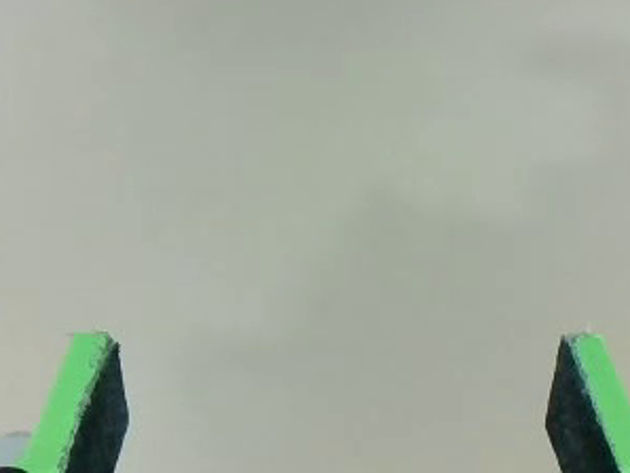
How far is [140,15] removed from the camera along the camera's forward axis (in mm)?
290

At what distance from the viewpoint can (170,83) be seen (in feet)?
0.983

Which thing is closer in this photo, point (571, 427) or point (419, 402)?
point (571, 427)

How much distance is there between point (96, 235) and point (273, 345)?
0.092m

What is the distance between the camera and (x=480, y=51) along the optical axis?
0.309 meters

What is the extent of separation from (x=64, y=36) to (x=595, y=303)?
0.270 m

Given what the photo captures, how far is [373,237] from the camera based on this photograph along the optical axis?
33.0cm

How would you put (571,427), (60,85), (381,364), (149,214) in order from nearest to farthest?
(571,427) → (60,85) → (149,214) → (381,364)

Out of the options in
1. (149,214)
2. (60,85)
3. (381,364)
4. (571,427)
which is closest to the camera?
(571,427)

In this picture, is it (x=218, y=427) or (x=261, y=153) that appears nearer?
(x=261, y=153)

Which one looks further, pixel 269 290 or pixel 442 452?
pixel 442 452

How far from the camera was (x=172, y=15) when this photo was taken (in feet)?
0.955

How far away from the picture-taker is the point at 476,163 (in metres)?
0.324

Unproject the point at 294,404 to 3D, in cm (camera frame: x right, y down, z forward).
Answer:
(-1.0, 7.9, 35.1)

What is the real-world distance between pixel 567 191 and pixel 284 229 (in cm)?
12.9

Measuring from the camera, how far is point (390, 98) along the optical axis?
0.311 m

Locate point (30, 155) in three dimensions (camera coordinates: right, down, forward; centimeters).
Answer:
(-11.9, -3.2, 30.2)

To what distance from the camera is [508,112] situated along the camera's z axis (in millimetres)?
319

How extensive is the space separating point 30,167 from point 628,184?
0.268 m

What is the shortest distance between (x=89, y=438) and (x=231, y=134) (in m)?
0.208

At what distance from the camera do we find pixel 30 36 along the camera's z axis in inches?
11.30

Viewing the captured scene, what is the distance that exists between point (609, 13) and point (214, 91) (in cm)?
17.6

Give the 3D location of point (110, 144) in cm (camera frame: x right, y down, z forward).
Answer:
(-8.4, -3.7, 30.5)
